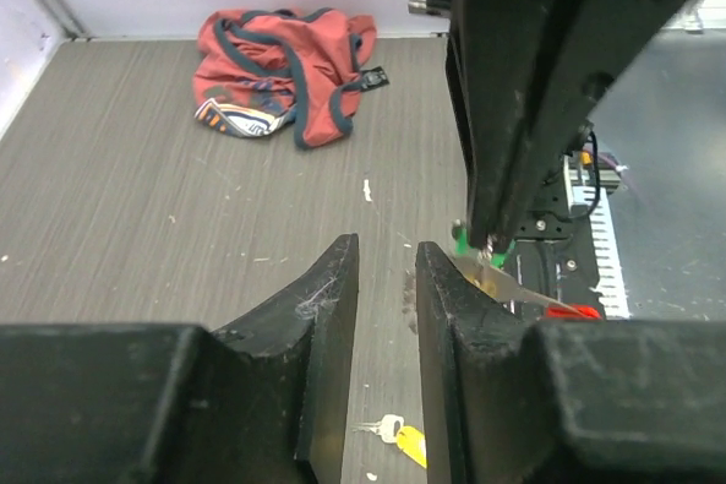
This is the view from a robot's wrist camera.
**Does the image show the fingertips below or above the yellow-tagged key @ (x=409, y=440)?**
above

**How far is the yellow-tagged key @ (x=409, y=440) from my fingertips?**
0.363 m

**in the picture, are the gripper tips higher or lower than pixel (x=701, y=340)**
higher

